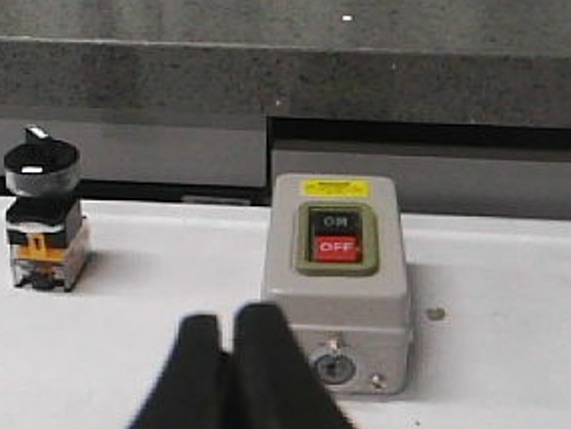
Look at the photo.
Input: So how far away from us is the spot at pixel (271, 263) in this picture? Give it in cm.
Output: Somewhere near 40.8 centimetres.
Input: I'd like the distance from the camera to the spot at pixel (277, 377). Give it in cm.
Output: 9.6 centimetres.
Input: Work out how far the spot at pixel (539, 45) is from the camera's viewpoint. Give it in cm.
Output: The camera is 50.2 centimetres from the spot at pixel (539, 45).
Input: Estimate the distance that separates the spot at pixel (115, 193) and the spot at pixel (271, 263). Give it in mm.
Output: Somewhere around 179 millimetres.
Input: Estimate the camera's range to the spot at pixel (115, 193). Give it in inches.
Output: 22.0 inches, roughly.
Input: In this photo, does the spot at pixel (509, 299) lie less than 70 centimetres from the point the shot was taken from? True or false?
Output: true
